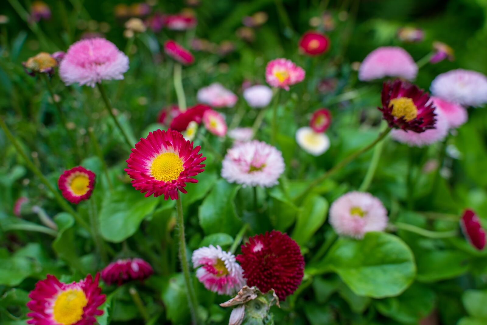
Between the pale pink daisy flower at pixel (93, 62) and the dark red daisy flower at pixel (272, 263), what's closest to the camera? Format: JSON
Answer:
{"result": "dark red daisy flower"}
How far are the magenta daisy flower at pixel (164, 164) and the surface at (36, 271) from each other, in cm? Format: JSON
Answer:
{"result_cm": 14.2}
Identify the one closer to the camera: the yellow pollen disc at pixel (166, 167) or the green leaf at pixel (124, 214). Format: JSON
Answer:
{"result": "yellow pollen disc"}
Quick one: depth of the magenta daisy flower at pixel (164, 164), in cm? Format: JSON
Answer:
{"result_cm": 19.4}
